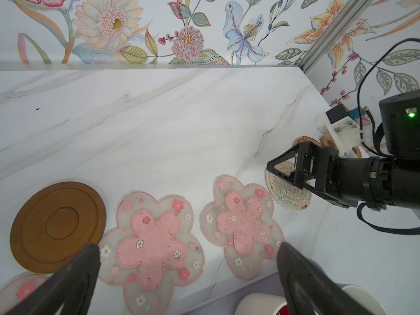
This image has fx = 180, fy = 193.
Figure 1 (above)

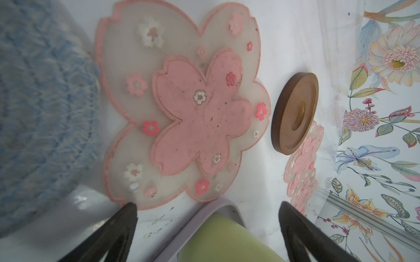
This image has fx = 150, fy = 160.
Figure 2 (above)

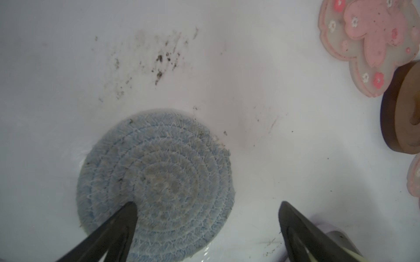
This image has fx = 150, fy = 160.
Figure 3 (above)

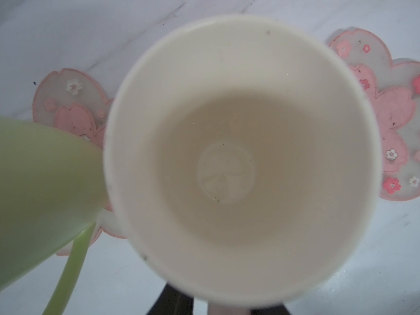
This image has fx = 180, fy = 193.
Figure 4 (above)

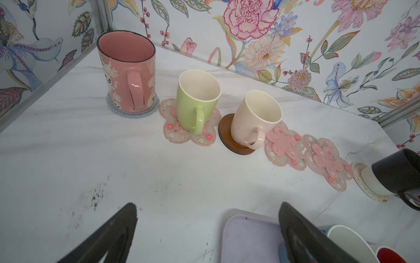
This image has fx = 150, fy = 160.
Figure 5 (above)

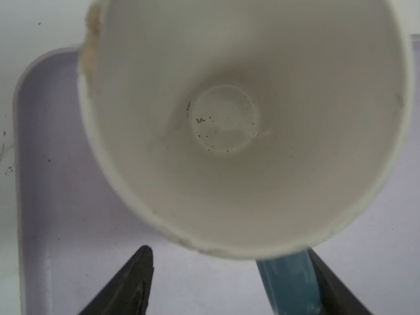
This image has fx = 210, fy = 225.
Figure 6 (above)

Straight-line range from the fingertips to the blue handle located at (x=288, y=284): 0.035 m.
